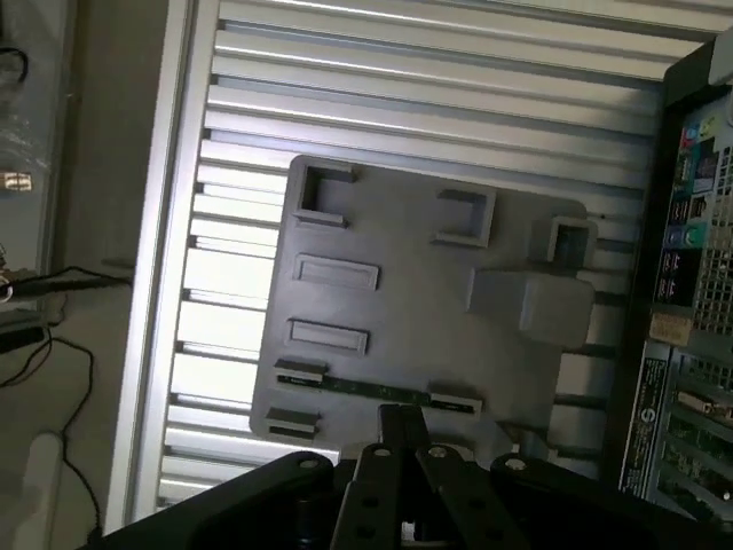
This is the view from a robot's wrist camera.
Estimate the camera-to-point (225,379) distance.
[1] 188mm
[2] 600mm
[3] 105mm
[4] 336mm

4

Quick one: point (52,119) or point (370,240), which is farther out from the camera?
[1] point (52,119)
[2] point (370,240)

1

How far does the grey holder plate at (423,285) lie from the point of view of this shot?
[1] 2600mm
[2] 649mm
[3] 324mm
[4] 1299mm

3

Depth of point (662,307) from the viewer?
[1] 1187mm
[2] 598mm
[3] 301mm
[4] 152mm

3

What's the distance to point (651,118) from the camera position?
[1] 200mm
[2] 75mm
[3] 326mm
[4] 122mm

3

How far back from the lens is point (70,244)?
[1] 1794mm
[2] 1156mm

2

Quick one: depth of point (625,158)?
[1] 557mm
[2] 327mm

2

